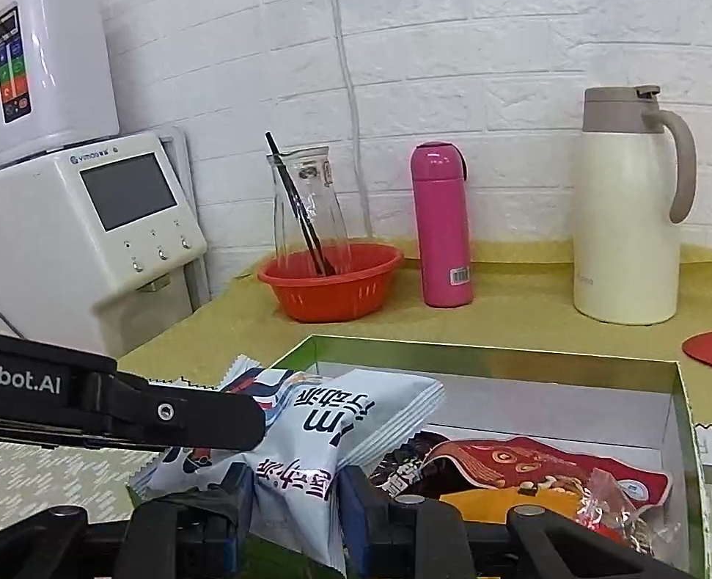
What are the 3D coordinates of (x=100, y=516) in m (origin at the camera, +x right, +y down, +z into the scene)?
(-0.177, 0.158, 0.329)

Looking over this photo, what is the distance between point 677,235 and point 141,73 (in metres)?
0.84

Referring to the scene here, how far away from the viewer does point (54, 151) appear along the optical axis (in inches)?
27.31

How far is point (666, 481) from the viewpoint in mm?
273

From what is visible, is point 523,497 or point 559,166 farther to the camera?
point 559,166

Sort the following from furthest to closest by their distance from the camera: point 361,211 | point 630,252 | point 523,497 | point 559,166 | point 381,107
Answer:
1. point 361,211
2. point 381,107
3. point 559,166
4. point 630,252
5. point 523,497

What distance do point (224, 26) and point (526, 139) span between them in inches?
18.83

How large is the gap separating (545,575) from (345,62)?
2.447 feet

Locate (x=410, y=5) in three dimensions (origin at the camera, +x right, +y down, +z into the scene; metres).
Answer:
(0.081, -0.381, 0.662)

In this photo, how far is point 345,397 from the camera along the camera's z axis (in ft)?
0.51

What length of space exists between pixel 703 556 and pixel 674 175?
0.47m

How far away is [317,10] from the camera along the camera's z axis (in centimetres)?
70.8

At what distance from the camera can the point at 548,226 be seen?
0.69m

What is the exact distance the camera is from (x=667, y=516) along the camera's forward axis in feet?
0.85

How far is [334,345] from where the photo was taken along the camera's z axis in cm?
42.5

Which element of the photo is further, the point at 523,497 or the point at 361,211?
the point at 361,211

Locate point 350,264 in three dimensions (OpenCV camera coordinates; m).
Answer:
(-0.007, -0.032, 0.708)

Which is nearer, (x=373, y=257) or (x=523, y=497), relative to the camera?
(x=523, y=497)

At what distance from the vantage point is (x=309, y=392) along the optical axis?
157 millimetres

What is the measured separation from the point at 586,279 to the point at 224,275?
0.58 metres

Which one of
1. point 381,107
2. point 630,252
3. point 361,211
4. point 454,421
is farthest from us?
point 361,211

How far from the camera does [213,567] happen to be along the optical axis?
0.278 feet

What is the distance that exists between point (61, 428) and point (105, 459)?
0.34 m
